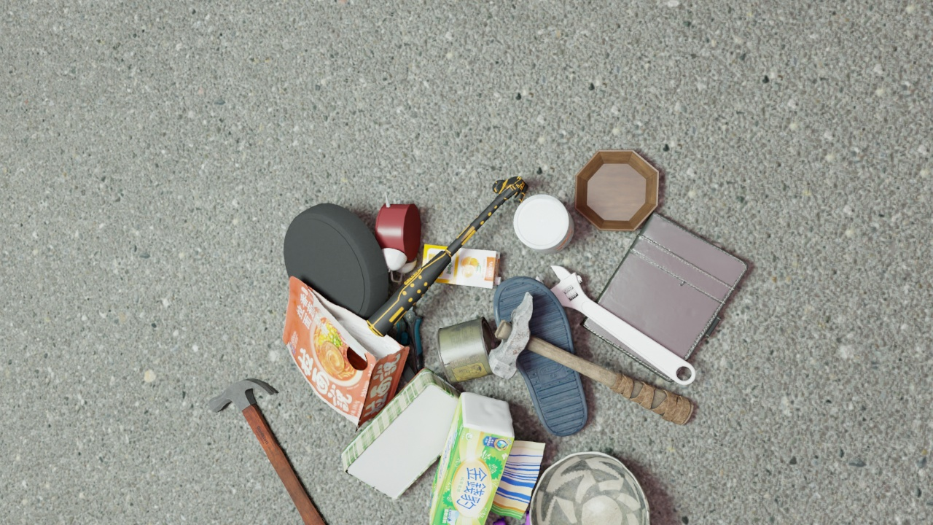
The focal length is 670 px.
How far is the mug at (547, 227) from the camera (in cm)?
100.6
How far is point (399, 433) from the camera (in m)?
1.020
